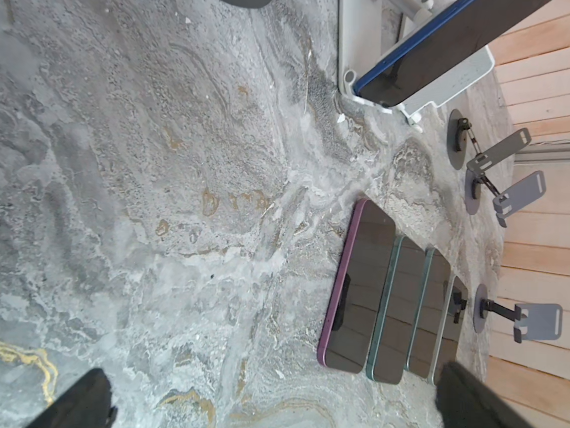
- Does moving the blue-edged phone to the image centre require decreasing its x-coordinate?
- Yes.
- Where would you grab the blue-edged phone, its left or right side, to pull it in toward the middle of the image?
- Left.
